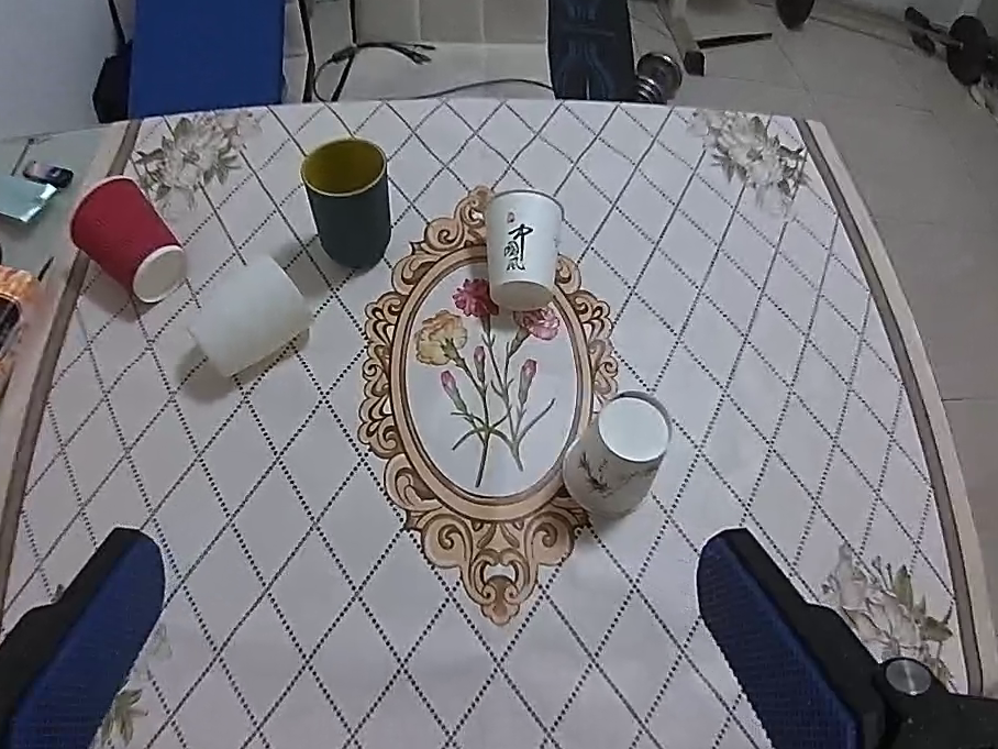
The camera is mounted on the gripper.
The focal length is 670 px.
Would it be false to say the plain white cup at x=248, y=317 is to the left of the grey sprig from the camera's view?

no

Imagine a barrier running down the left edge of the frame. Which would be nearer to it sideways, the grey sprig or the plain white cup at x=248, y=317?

the plain white cup

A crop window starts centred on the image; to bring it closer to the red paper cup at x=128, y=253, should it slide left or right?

left

